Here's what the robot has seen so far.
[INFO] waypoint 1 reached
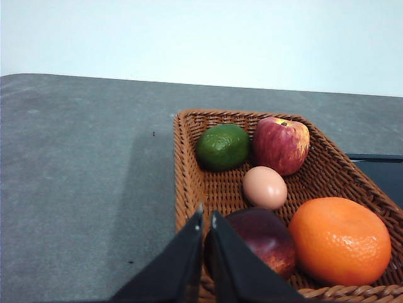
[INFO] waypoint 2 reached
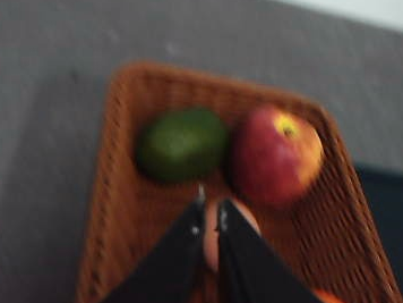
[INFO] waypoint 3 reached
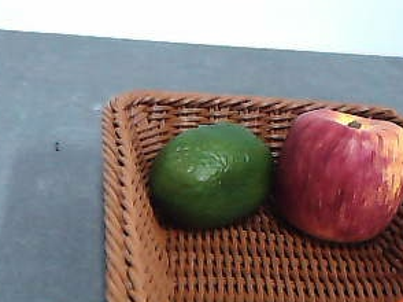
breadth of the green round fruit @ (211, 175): 7.2 centimeters
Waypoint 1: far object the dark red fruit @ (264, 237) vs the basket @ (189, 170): the basket
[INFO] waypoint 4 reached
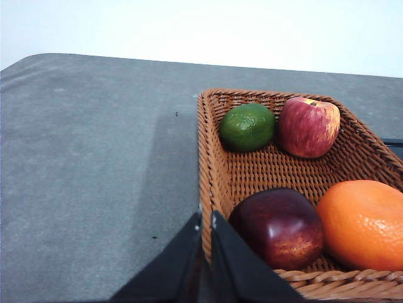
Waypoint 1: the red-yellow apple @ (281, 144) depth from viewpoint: 34.1 centimeters
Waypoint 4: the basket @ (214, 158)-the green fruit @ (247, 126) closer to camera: the basket
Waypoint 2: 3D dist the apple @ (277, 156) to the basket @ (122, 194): 11.5 centimeters
